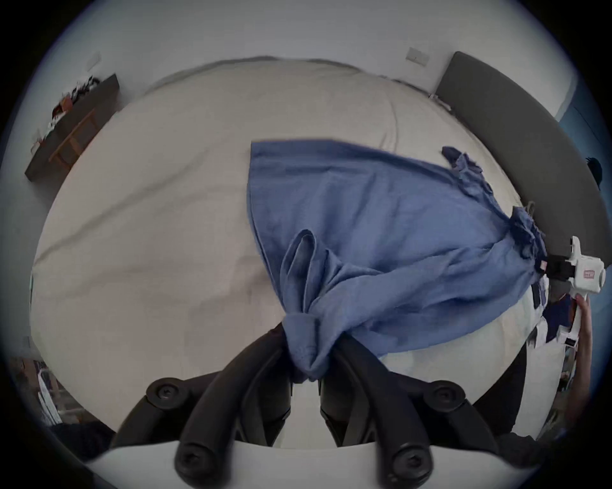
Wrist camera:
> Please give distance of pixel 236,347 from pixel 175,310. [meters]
Somewhere around 0.081 m.
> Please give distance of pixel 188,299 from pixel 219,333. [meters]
Somewhere around 0.051 m.
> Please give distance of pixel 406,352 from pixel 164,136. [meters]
Somewhere around 0.589 m.
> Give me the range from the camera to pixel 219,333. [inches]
Pixel 219,333 sits about 6.2 in away.
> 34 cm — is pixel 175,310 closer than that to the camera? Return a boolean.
True
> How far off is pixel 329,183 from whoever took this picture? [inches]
The camera is 9.5 in from pixel 329,183.
